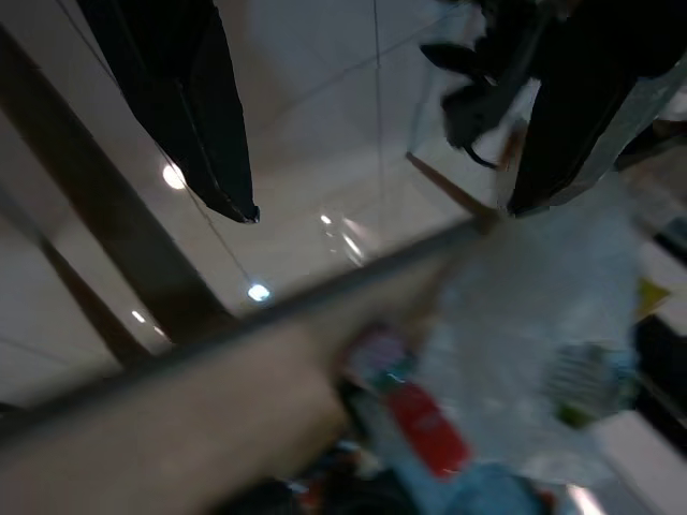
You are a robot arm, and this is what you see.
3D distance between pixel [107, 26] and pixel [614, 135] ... 3.3 inches
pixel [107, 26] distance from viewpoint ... 2.4 inches
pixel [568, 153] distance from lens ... 3.3 inches
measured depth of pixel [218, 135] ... 3.2 inches
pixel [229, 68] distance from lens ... 3.3 inches
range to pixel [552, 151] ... 3.5 inches
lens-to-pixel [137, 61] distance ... 2.5 inches
